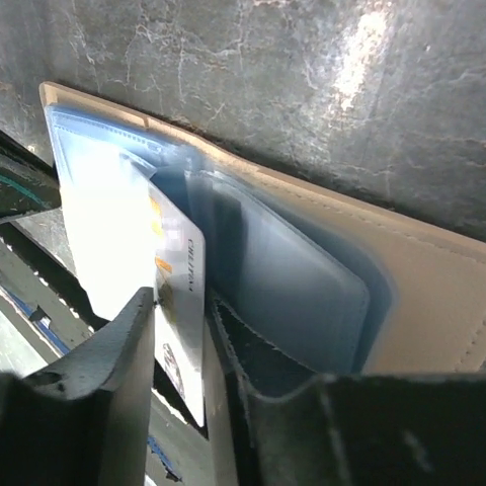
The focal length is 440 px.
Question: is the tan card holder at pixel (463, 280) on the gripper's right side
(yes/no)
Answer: yes

